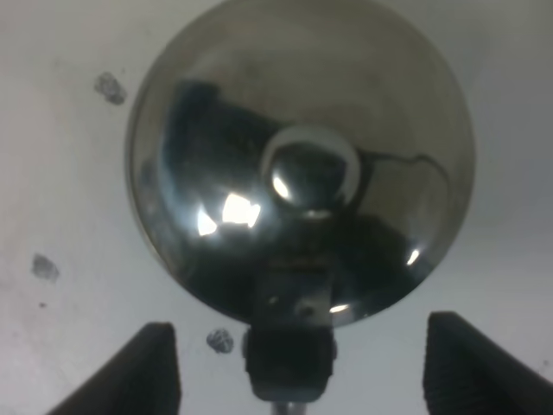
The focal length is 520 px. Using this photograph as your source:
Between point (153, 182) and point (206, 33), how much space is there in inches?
1.24

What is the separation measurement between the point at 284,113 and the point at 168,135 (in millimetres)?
24

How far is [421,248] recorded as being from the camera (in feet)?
0.345

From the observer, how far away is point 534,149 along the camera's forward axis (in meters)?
0.201

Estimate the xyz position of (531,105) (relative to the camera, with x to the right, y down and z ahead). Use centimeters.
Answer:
(9.7, -4.0, 20.0)

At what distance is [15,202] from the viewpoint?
0.198m

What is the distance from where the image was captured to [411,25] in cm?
18.6

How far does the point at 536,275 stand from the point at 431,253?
0.387 feet

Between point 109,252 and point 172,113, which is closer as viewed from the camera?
point 172,113

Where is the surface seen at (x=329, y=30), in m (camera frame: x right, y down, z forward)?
(0.010, -0.034, 0.100)

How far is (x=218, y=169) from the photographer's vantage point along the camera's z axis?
10.1 centimetres

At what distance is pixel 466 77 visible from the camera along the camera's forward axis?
200 millimetres

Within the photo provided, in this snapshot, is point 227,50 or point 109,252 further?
point 109,252

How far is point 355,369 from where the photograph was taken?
0.663 ft

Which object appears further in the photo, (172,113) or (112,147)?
(112,147)

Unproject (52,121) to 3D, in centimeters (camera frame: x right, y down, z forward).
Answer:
(-8.4, -3.4, 19.8)

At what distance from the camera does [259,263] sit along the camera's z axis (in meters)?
0.105

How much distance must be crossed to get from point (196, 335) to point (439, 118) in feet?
0.439

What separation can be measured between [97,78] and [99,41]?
14 millimetres

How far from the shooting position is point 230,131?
10.0cm
